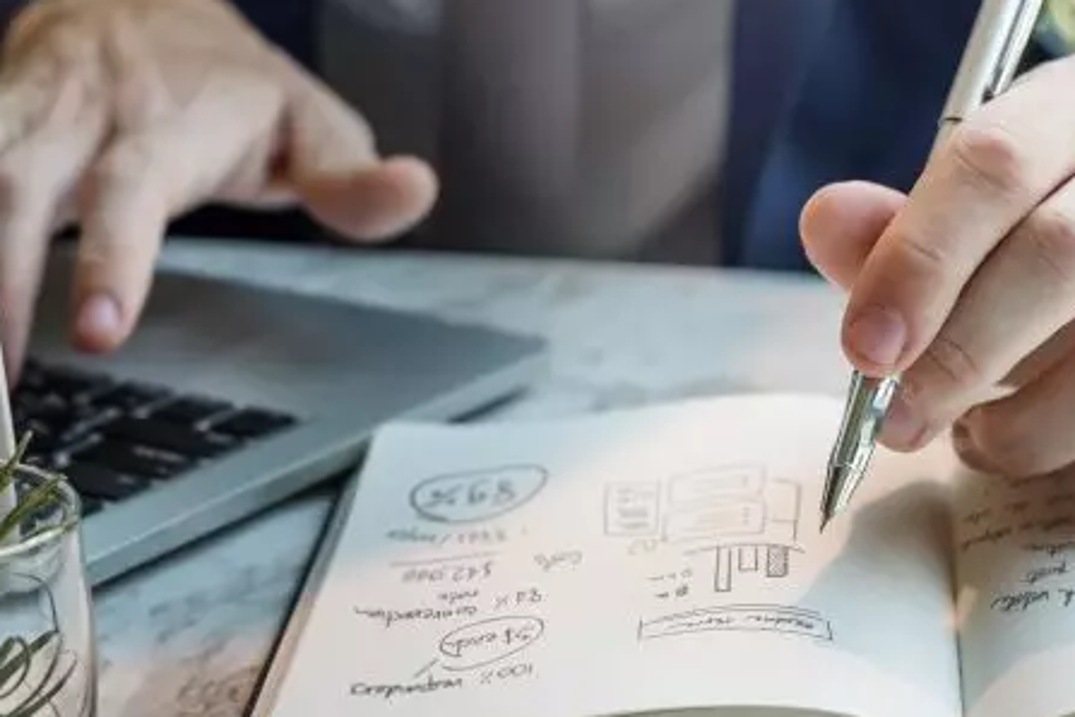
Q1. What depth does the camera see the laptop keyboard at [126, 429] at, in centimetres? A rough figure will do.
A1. 94 cm

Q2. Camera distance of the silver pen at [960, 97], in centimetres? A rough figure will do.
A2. 88 cm

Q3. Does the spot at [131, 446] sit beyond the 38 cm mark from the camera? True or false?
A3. True

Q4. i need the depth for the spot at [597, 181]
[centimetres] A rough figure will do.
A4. 130 cm

